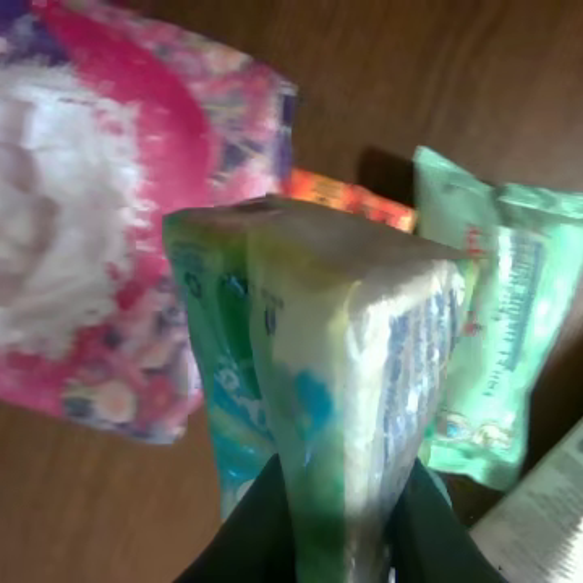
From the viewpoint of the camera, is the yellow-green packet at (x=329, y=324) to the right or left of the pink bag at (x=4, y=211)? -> right
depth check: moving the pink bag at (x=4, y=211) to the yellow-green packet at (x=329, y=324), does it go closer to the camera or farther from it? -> closer
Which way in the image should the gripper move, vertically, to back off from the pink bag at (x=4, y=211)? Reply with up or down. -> down
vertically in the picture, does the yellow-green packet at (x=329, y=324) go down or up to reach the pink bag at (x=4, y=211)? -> up
